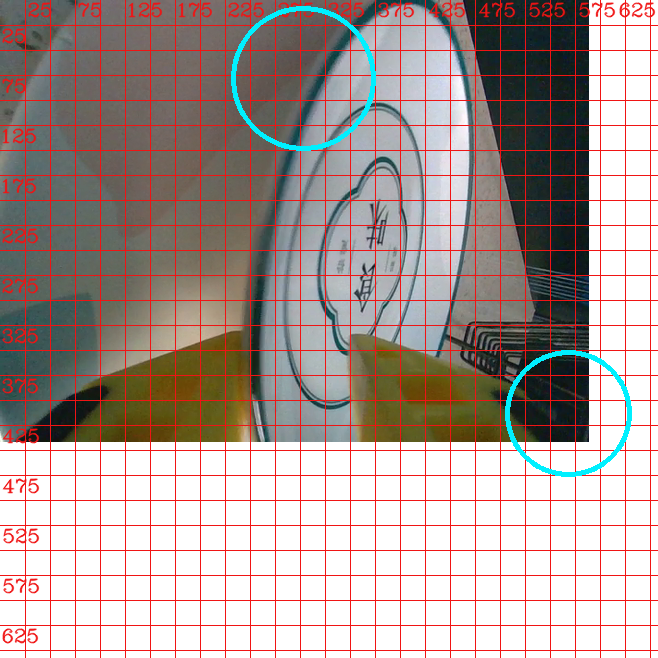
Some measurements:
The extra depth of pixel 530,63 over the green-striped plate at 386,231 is 7.9 centimeters.
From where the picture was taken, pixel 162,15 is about 9.9 centimeters away.
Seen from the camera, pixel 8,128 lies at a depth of 8.6 centimeters.
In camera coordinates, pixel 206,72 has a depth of 11.2 centimeters.
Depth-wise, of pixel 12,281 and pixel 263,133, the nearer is pixel 12,281.
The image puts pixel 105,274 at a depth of 9.6 centimeters.
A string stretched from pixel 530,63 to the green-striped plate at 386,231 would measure 20.2 centimeters.
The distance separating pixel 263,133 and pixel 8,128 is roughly 7.4 centimeters.
